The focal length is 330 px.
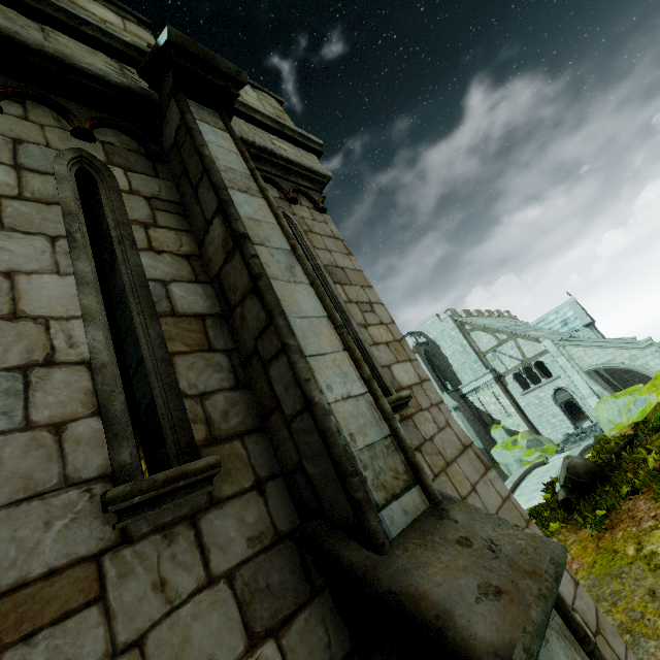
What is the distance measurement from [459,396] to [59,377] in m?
32.8

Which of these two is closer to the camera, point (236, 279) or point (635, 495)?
point (236, 279)

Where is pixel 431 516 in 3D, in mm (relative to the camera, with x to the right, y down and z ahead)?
(559, 1025, 1817)

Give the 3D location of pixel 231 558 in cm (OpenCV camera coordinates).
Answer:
(-47, 109, 157)

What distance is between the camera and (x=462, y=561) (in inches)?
59.3

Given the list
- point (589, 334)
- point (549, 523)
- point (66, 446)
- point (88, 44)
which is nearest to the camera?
point (66, 446)

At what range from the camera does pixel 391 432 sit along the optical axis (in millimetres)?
2078

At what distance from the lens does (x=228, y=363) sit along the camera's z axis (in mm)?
2207

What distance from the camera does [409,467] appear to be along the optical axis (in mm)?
1999

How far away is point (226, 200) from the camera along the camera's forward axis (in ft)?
8.00

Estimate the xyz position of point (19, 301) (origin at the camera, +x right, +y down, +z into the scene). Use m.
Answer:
(-1.57, -0.14, 1.67)

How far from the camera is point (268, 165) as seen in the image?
419 centimetres

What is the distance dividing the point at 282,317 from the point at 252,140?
9.63 ft

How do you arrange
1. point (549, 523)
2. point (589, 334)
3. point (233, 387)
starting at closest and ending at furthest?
point (233, 387) → point (549, 523) → point (589, 334)

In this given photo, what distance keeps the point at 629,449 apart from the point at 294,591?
1128 cm

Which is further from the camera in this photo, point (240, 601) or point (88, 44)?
point (88, 44)

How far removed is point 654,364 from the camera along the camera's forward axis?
893 inches

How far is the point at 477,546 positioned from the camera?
5.27ft

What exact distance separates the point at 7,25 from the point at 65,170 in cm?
137

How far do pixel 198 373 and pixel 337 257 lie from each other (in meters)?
2.51

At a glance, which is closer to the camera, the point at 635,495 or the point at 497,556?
the point at 497,556

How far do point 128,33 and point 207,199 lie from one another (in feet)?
9.56

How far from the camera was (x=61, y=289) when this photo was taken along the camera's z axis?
1.83m
